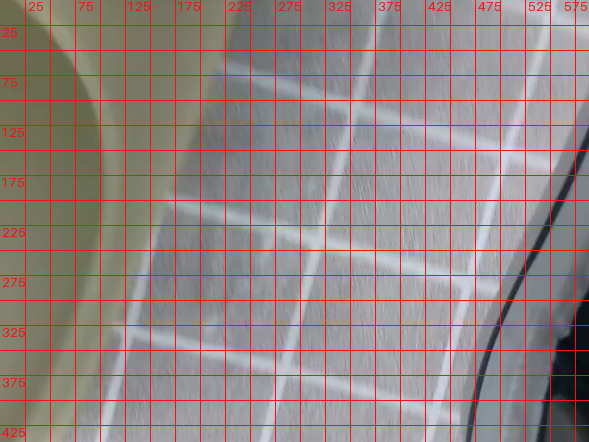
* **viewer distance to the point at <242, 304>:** 248 millimeters.
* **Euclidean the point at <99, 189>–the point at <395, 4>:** 102 millimeters.
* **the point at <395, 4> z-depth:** 243 millimeters.
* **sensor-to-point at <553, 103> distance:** 253 millimeters.
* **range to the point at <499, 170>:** 253 millimeters.
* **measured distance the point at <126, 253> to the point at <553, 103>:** 135 millimeters.
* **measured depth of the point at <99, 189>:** 205 millimeters.
